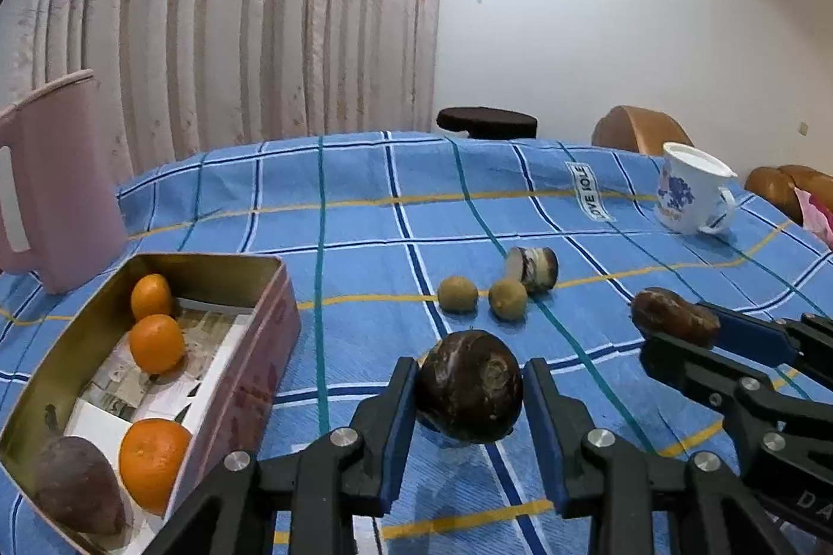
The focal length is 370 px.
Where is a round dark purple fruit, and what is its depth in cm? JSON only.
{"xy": [469, 389], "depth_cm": 10.6}
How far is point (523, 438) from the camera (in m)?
0.17
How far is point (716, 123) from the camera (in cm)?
200.9
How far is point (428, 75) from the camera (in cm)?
224.1
